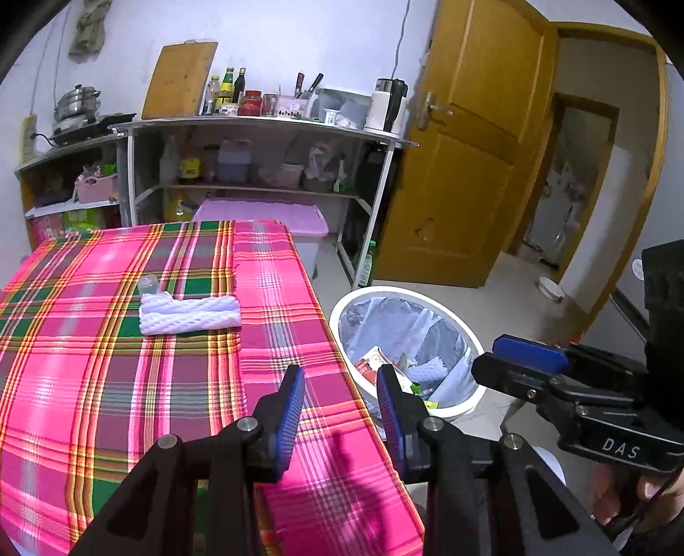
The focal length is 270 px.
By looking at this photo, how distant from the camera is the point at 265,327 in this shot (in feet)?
0.93

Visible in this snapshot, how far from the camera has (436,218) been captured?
4.235 ft

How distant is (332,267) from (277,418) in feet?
4.51

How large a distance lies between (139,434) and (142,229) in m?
0.41

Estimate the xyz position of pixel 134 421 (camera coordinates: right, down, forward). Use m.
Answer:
(-0.172, 0.113, 0.151)

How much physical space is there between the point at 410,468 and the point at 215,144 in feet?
4.46

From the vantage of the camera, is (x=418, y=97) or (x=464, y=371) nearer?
(x=464, y=371)

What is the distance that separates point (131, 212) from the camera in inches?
32.26

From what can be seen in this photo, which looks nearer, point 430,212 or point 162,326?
point 162,326

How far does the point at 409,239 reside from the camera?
131.8 centimetres

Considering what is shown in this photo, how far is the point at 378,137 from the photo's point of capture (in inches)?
36.13

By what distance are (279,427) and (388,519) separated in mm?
149

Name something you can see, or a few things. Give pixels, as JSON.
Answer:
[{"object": "small clear plastic cup", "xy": [149, 284]}, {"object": "white foam net sleeve", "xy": [190, 315]}, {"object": "table", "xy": [103, 368]}]

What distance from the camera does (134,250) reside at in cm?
35.8

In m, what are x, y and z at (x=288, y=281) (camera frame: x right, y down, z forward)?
(-0.073, 0.004, 0.366)

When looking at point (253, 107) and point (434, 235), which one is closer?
point (253, 107)

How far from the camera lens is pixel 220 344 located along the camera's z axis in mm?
249

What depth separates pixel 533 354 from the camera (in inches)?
5.60
